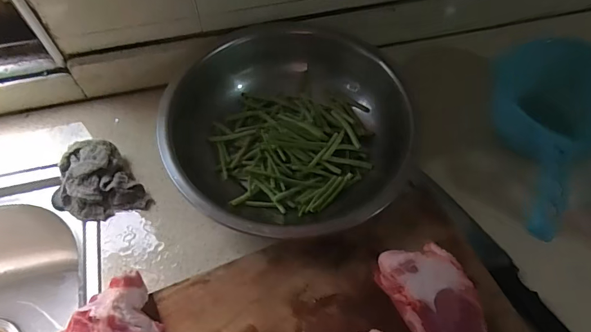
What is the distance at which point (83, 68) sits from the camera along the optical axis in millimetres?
552

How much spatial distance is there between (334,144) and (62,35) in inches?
14.76

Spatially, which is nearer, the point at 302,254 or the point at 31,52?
the point at 302,254

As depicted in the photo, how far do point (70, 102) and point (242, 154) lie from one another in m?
0.281

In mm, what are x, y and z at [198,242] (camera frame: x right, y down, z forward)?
(-117, 92, 492)

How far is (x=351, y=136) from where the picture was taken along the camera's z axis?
0.535 meters

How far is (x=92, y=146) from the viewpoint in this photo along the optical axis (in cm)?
50.7

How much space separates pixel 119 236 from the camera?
49.1cm

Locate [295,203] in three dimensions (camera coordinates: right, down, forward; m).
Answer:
(0.000, 0.047, 0.503)

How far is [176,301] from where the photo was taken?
0.414 meters

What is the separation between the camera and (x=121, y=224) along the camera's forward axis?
49.9 centimetres

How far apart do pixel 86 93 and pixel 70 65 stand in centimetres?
4.9

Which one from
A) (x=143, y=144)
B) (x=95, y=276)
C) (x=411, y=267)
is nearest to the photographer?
(x=411, y=267)

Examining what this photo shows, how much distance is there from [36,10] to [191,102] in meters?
0.207

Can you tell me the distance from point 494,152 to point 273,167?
29.0cm

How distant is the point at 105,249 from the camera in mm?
482

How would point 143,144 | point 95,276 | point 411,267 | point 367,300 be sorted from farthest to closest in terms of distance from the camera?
point 143,144, point 95,276, point 367,300, point 411,267

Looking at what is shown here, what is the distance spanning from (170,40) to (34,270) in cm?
43.7

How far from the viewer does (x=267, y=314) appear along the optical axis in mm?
411

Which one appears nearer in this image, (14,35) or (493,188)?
(493,188)

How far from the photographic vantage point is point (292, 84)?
598 millimetres

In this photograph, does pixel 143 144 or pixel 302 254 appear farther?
pixel 143 144

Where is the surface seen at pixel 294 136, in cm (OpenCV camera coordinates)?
(-0.1, -3.8, 51.9)
